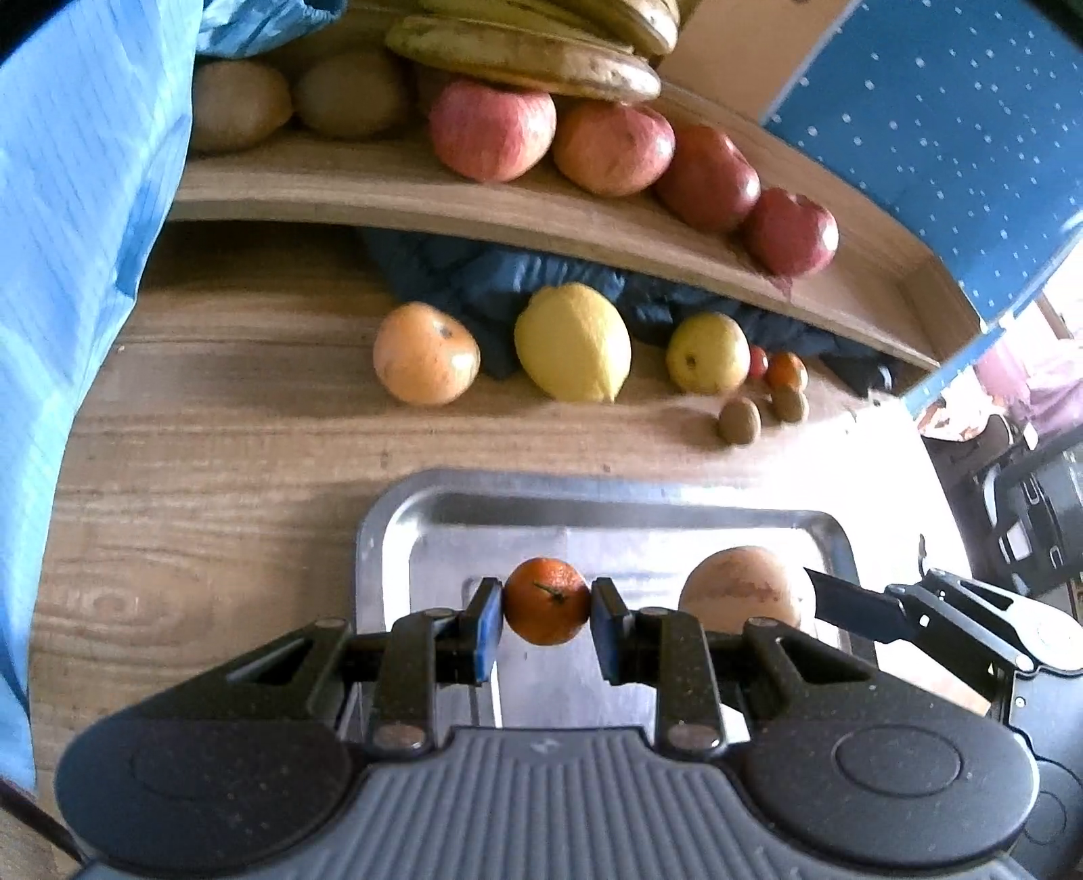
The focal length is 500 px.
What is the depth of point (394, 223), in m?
0.201
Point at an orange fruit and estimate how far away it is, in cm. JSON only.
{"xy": [547, 597], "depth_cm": 13.1}
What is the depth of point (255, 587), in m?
0.166
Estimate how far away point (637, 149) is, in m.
0.218
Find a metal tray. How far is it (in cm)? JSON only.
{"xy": [438, 533], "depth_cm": 20.4}
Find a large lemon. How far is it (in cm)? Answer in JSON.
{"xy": [573, 343], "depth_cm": 22.8}
